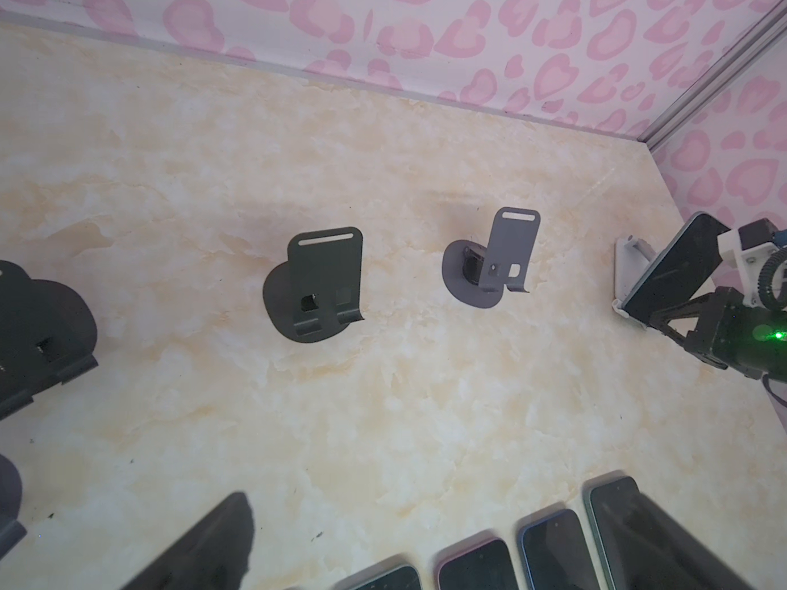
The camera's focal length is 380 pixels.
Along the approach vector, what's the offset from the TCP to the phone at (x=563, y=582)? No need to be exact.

6 in

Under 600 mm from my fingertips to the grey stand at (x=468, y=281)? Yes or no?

Yes

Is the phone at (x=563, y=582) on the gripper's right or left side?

Right

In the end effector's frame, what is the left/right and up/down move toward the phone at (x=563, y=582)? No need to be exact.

Right: 5 in, then down: 11 in

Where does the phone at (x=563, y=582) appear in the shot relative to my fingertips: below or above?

Below

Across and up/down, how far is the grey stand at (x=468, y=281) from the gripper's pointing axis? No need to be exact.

Right: 2 in, then down: 4 in

